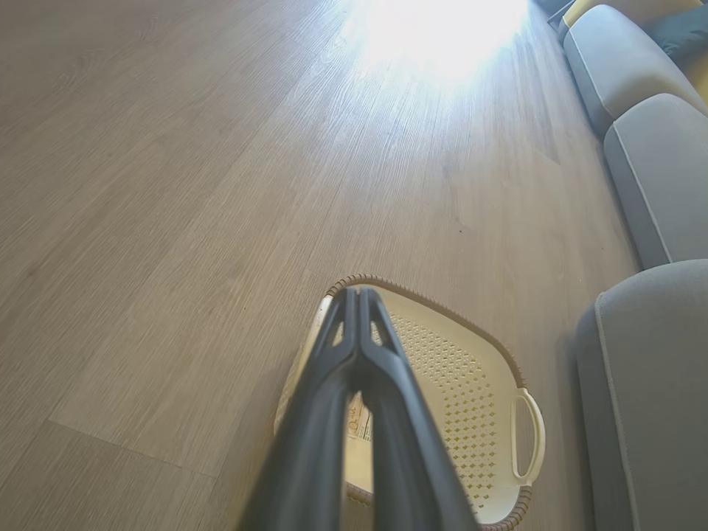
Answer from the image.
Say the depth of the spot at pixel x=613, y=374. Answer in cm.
Approximately 60.5 centimetres.
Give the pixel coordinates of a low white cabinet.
I can't answer that: there isn't a low white cabinet in the photo.
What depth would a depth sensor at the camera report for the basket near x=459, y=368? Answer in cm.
Approximately 53.3 centimetres.
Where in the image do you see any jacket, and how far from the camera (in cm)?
I'd need a view that shows the jacket, and this one doesn't.
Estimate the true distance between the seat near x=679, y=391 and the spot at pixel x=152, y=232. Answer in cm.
Approximately 80.4 centimetres.
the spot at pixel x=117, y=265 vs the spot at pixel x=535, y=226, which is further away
The spot at pixel x=535, y=226.
